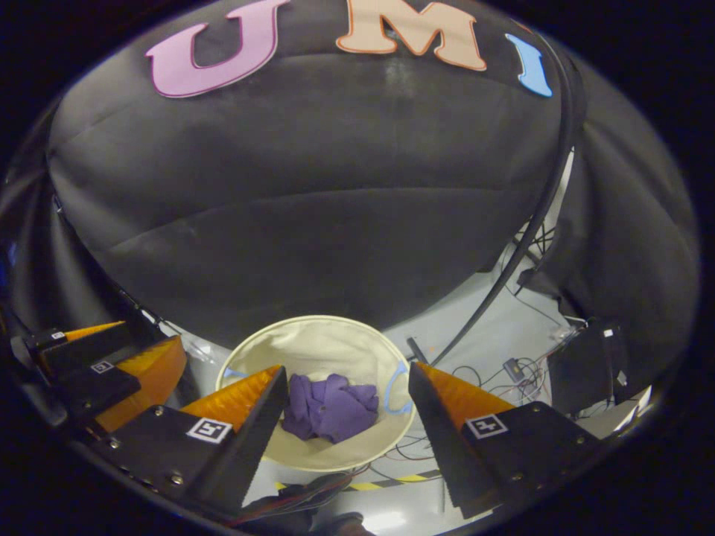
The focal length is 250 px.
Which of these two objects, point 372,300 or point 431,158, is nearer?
point 431,158

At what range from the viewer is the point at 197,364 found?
763 mm

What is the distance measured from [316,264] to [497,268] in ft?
3.608

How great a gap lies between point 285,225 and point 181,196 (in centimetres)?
24.9

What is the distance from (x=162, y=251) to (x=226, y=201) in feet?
0.729

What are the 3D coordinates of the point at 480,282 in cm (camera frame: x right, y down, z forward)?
(67.0, 8.5, 117.0)

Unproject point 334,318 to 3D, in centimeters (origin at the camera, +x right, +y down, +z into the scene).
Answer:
(-4.8, 12.5, 50.4)

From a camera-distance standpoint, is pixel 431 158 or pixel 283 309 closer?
pixel 431 158

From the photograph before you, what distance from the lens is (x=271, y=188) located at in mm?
424

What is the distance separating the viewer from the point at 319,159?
1.328 ft

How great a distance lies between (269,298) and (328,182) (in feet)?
1.304

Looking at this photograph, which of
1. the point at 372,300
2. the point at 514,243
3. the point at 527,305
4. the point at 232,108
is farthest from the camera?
the point at 514,243

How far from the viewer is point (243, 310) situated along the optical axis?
2.107 ft

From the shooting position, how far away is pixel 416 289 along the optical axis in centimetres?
82.4

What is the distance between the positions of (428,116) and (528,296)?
1203mm

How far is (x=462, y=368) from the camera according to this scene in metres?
0.863

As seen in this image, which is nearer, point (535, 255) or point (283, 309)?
point (283, 309)

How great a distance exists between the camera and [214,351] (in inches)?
31.92

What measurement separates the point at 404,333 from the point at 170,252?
3.116ft

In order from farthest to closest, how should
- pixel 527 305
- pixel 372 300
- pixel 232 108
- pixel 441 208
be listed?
pixel 527 305 > pixel 372 300 > pixel 441 208 > pixel 232 108

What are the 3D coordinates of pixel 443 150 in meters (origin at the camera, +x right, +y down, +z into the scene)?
(0.187, -0.287, 0.429)

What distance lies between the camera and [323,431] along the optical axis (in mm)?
506

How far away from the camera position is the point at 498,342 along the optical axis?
92.8 cm
